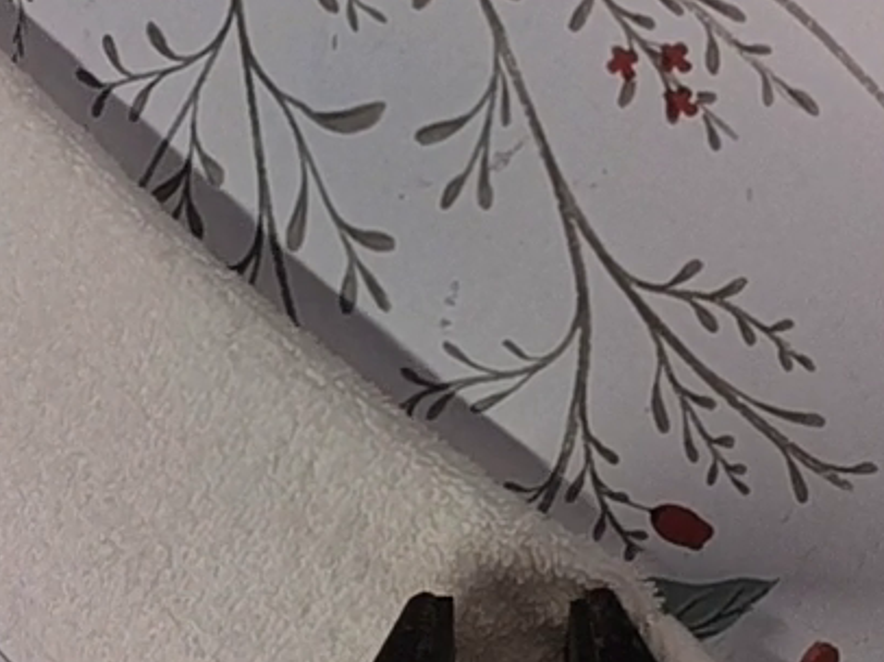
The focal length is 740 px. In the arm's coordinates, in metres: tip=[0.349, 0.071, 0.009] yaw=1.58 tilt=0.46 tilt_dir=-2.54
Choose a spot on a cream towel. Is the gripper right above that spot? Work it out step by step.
Cream towel: at (177, 508)
Spot straight below the gripper: (518, 609)
Offset right in the picture ≈ -0.063 m
Offset up in the picture ≈ 0.005 m
Picture right, in the arm's axes = (cos(yaw), sin(yaw)) = (cos(1.58), sin(1.58)) = (-0.009, 1.000)
Picture up, in the arm's axes = (-sin(yaw), cos(yaw)) = (-1.000, -0.009)
Move = offset right * picture right + offset up * picture up = -0.063 * (-0.009, 1.000) + 0.005 * (-1.000, -0.009) = (-0.004, -0.063) m
Goal = tip + move = (0.349, 0.071) + (-0.004, -0.063) = (0.345, 0.008) m
Distance to move = sqrt((-0.004)^2 + (-0.063)^2) = 0.063 m
Lined up (within 0.02 m)? 0.063 >= 0.02, so no
